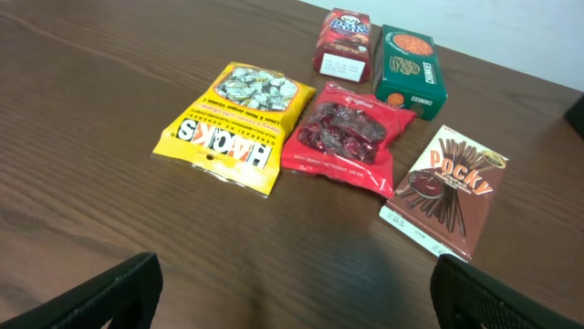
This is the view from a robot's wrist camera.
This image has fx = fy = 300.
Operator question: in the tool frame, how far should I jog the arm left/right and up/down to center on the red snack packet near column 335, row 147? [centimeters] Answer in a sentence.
The sideways and vertical offset from the gripper's axis to the red snack packet near column 335, row 147 is 3.8cm to the right and 3.4cm down.
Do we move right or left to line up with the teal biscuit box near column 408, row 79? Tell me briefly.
Right, judging by the image.
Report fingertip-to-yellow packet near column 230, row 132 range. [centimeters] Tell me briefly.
Looks like 19.8cm.
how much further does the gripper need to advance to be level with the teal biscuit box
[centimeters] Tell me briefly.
Estimated 29.0cm.
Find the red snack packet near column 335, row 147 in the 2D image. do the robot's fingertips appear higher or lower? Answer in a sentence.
In the 2D image, the robot's fingertips appear lower than the red snack packet near column 335, row 147.
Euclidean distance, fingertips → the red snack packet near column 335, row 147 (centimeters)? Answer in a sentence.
The fingertips are 19.0cm from the red snack packet near column 335, row 147.
